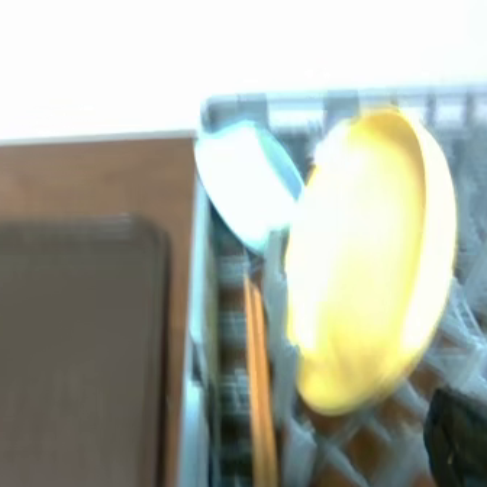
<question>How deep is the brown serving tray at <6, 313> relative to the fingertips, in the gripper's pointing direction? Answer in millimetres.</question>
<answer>288 mm.</answer>
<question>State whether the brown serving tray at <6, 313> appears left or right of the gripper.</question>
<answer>Left.</answer>
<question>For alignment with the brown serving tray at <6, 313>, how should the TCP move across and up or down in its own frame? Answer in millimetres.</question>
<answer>160 mm to the left and 147 mm down.</answer>
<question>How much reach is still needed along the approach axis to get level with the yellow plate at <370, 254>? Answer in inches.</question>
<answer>8.1 in.</answer>
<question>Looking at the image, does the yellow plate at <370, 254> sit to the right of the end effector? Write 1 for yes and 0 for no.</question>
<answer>1</answer>
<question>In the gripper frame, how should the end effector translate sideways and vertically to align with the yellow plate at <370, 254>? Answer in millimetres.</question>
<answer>118 mm to the right and 51 mm down.</answer>
